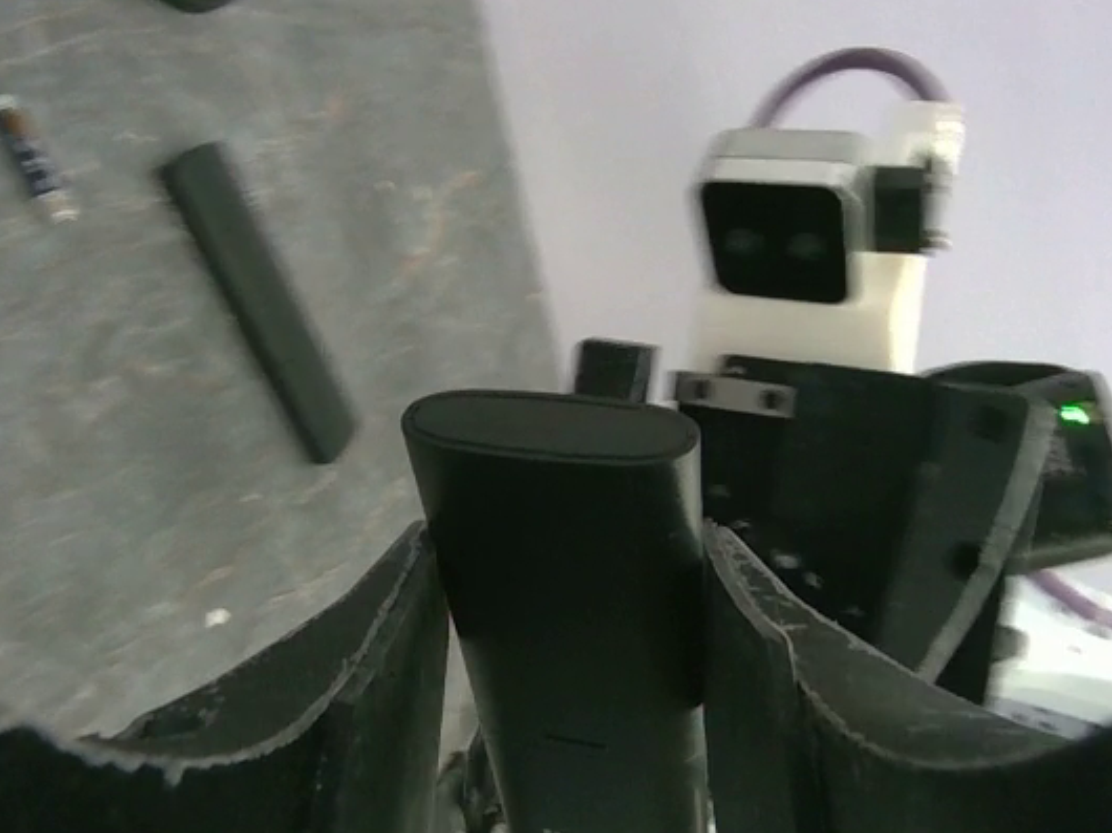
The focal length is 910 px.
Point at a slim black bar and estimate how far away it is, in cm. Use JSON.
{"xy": [552, 473], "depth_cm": 11.3}
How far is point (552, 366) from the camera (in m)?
0.769
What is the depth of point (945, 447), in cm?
21.1
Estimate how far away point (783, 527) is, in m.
0.237
